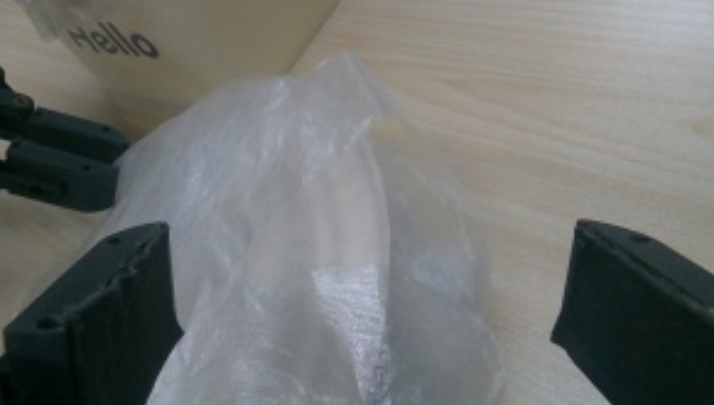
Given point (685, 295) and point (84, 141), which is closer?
point (685, 295)

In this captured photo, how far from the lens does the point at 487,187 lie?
0.209 m

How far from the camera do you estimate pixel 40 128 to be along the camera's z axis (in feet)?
0.696

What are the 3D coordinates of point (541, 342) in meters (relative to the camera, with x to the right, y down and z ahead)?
(0.057, 0.044, 0.171)

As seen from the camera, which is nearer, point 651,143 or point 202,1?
point 651,143

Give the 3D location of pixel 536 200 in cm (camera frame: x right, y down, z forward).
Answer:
(6.5, -0.1, 20.0)

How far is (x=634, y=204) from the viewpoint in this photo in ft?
0.621

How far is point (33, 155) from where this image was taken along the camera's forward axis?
0.643 ft

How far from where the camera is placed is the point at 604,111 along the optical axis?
0.704 ft

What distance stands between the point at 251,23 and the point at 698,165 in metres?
0.192

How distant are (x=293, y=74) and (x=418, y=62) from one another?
6.6 cm

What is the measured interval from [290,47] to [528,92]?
0.400 ft

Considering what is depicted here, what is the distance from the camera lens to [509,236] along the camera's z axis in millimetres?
195

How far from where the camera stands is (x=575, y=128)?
0.214 m

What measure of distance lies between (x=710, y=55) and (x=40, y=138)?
27.1 centimetres

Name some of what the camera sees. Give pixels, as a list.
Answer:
- bag (339,285)

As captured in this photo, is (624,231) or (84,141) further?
(84,141)

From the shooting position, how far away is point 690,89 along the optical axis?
0.688 feet
